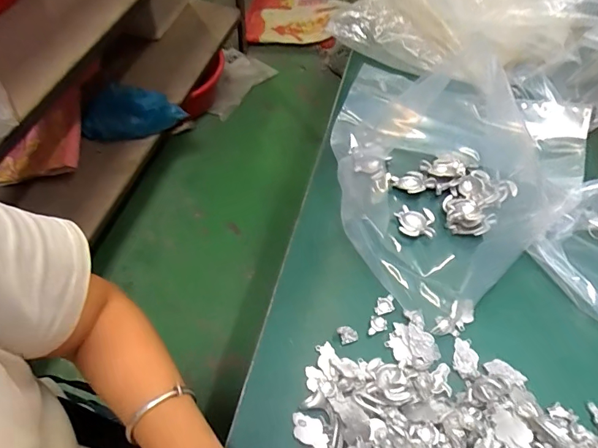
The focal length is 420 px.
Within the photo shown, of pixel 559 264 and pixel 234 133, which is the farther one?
pixel 234 133

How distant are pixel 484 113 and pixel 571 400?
0.38 metres

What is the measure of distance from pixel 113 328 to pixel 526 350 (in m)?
0.40

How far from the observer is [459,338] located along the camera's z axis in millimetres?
429

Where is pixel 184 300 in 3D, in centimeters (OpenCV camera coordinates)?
(-34.8, 23.1, 123.8)

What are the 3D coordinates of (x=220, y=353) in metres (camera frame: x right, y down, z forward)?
(-0.226, 0.368, 1.170)

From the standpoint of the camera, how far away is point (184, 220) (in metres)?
1.30

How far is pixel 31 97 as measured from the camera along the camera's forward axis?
0.97 m

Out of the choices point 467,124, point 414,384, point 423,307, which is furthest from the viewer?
point 467,124

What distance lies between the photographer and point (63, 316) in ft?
0.96

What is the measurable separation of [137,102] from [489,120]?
881 mm

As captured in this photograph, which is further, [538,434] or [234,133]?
[234,133]

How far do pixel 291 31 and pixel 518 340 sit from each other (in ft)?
5.11

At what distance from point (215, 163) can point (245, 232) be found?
29.3 centimetres

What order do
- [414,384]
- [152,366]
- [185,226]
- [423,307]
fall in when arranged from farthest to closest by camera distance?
[185,226] > [423,307] > [414,384] > [152,366]

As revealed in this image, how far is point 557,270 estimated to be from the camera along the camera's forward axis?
1.517 feet

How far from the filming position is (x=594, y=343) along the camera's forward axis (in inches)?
17.88

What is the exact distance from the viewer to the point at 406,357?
41.3cm

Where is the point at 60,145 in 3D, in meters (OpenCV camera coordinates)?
(-0.611, -0.202, 1.020)

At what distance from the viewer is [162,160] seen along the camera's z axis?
133.4cm

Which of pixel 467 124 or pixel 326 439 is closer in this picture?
pixel 326 439

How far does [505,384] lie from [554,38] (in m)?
0.50

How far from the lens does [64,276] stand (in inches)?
11.44
